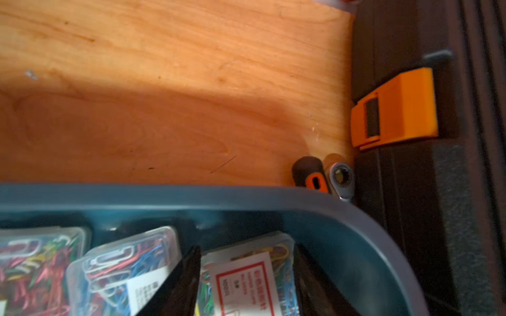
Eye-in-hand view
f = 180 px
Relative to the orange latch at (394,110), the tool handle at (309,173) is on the left in the image.
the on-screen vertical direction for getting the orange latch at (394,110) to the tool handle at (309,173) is down
